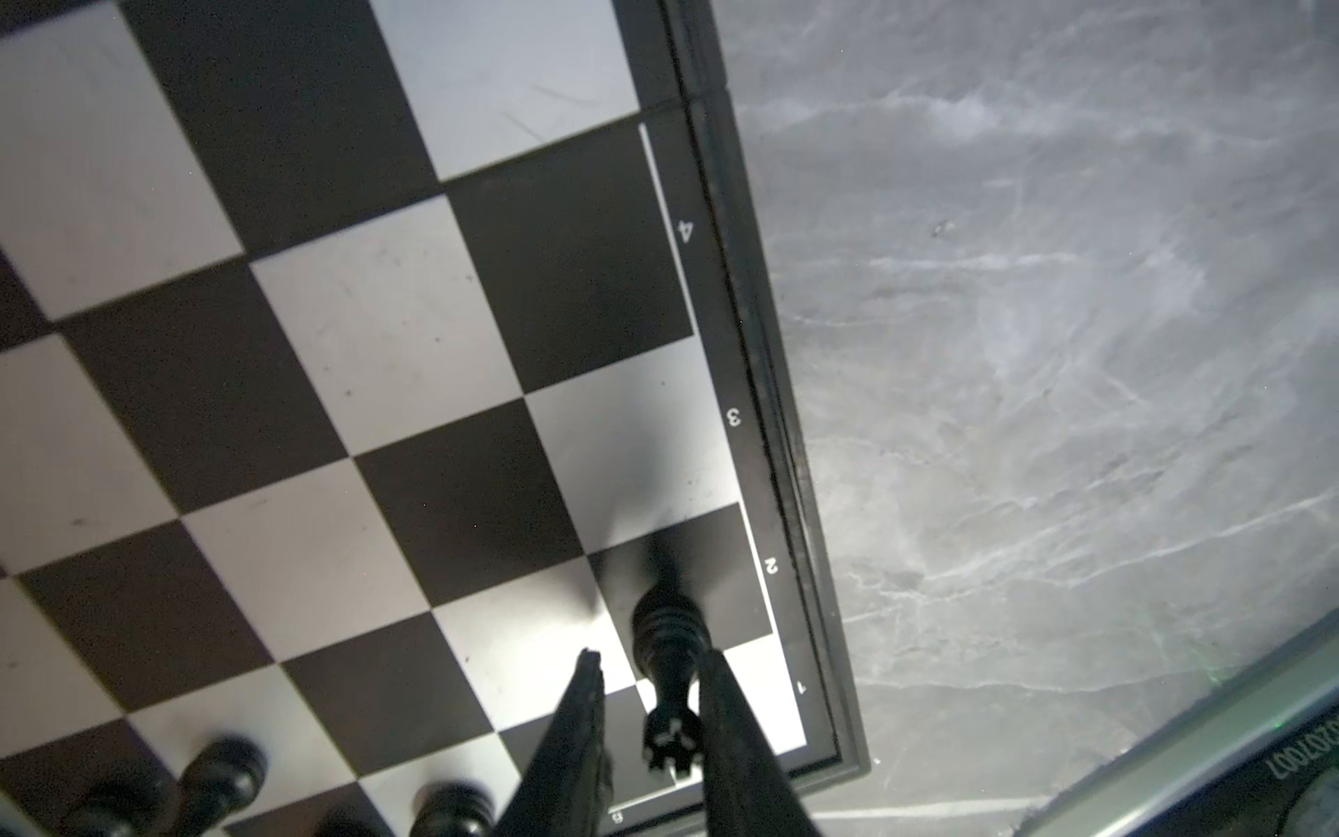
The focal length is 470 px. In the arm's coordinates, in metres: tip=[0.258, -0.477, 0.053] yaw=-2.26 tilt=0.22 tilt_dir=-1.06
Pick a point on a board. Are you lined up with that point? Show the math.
Board: at (392, 370)
Spot straight below the gripper: (648, 681)
Error right in the image ~ -0.048 m
Error up in the image ~ 0.058 m
Image right, in the arm's axes = (cos(yaw), sin(yaw)) = (cos(-2.26), sin(-2.26)) = (-0.636, -0.772)
Image up, in the arm's axes = (-sin(yaw), cos(yaw)) = (0.772, -0.636)
Move = error right * image right + error up * image up = -0.048 * (-0.636, -0.772) + 0.058 * (0.772, -0.636) = (0.075, 0.000) m
New position = tip + move = (0.258, -0.477) + (0.075, 0.000) = (0.333, -0.477) m
Distance to move = sqrt(0.075**2 + 0.000**2) = 0.075 m
Lined up (within 0.02 m)? 0.075 >= 0.02, so no
